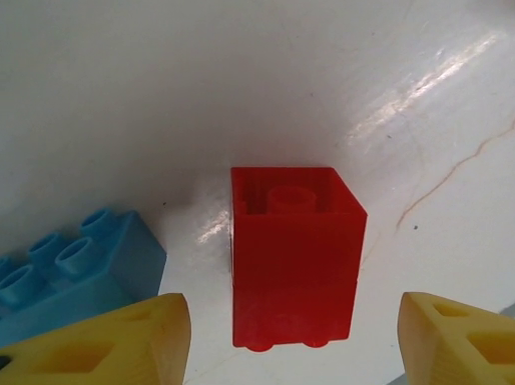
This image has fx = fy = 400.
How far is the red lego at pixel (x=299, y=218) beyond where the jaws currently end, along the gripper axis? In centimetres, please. About 0.7 cm, forward only.
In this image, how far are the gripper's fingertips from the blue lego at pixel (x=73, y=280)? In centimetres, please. 5.1 cm in a straight line.
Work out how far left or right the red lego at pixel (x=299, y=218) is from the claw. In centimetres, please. 0.1 cm right or so.
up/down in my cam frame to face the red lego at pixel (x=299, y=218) Go up to aim at the red lego at pixel (x=299, y=218).
